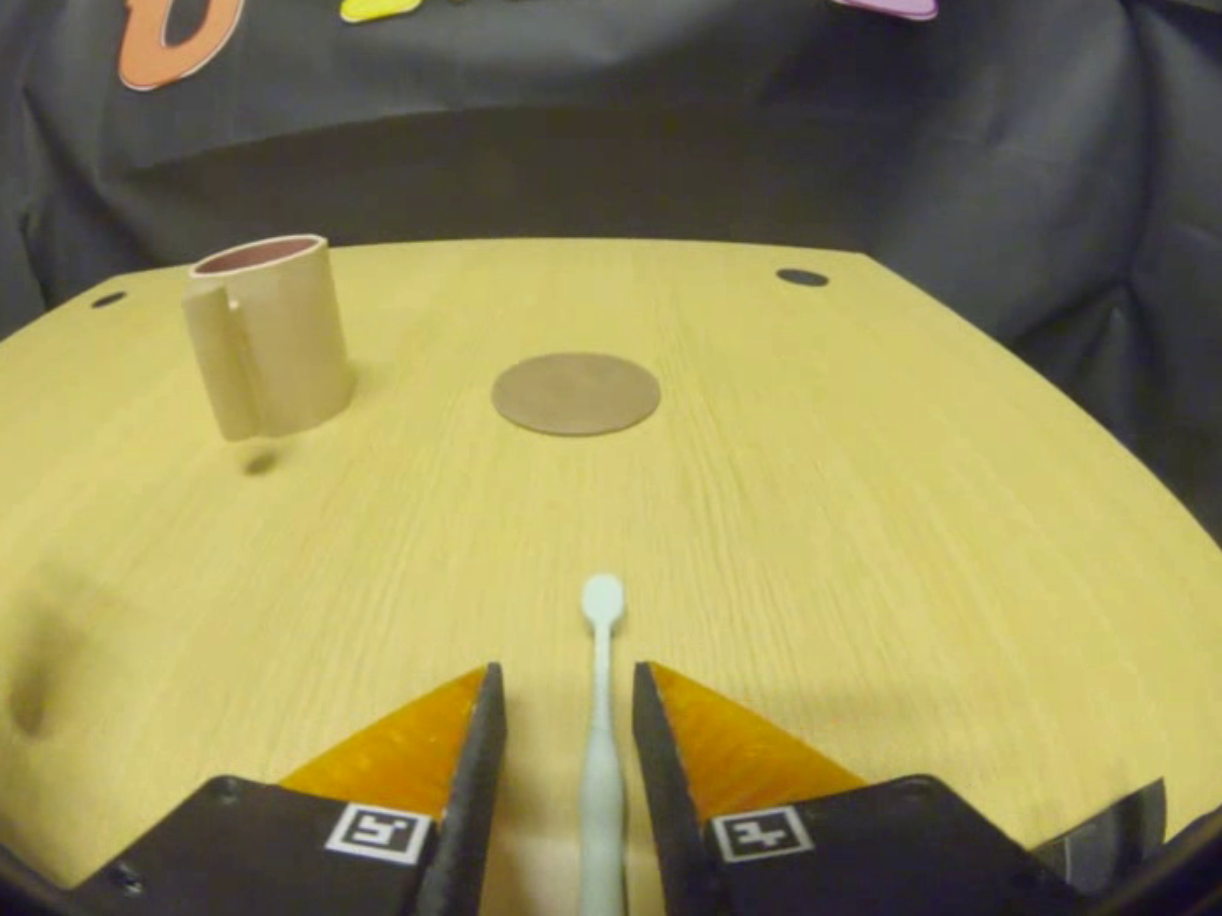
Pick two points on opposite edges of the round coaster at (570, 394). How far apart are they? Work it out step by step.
Physical span ≈ 8.4 cm
Edges: (493, 394), (660, 394)
Apparent span = 660 - 493 = 167 px
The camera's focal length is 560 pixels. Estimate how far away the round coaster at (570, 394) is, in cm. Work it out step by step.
Depth = focal length × physical span / apparent span = 560 × 8.4 / 167 = 28.2 cm
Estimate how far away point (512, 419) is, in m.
0.257
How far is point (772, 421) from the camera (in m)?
0.257
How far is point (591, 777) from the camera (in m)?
0.107
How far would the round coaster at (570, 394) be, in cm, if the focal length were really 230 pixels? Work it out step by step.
Depth = focal length × physical span / apparent span = 230 × 8.4 / 167 = 11.6 cm
